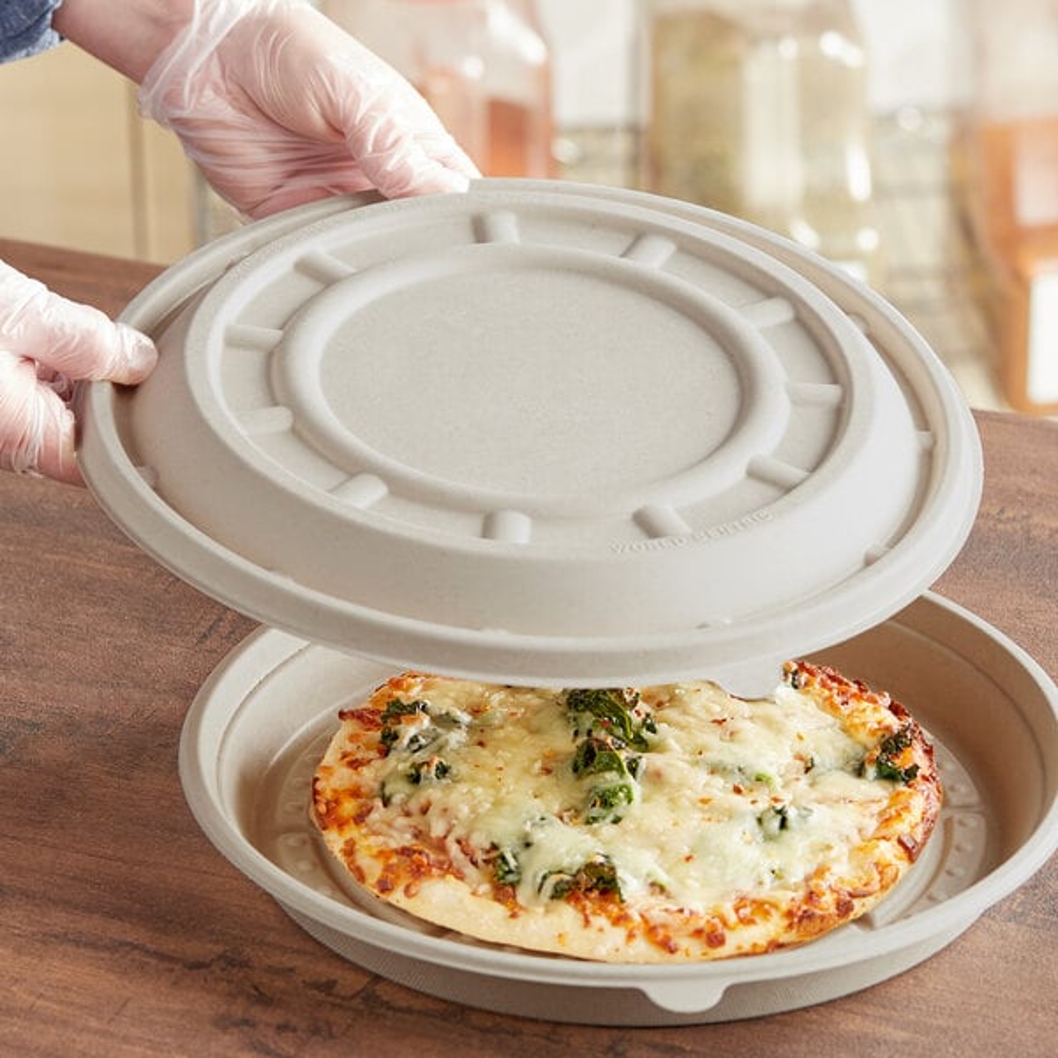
- What is the real-world size of the beige fiber lid @ (538,434) at its longest in inches? Use a full sentence.
- From one end to the other, the beige fiber lid @ (538,434) is roughly 10.6 inches.
- Quick question, how long is the pizza @ (630,810) in inches? Use a full sentence.
- End to end, the pizza @ (630,810) spans about 7.8 inches.
- Please tell me the depth of the beige fiber lid @ (538,434) as seen from the camera. (Unit: inches) Use a full sentence.
- Seen from the camera, the beige fiber lid @ (538,434) lies at a depth of 34.5 inches.
- Along the viewing direction, how far away is the pizza @ (630,810) in inches? Use a full sentence.
- From where the picture was taken, the pizza @ (630,810) is about 36.1 inches away.
